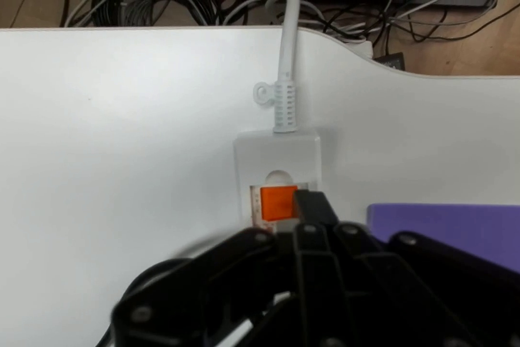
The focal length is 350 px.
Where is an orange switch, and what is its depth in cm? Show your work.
Pixel: (276, 195)
Endpoints: (278, 186), (280, 219)
Size in the image = sqrt((280 - 278)^2 + (219 - 186)^2) = 33 px
True size: about 2.0 cm
Distance from the camera = focal length * true size / size in the image = 350 * 2.0 / 33 = 21.2 cm
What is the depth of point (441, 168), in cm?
22.8
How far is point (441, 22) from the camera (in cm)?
88.8
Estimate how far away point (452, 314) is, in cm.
7.8
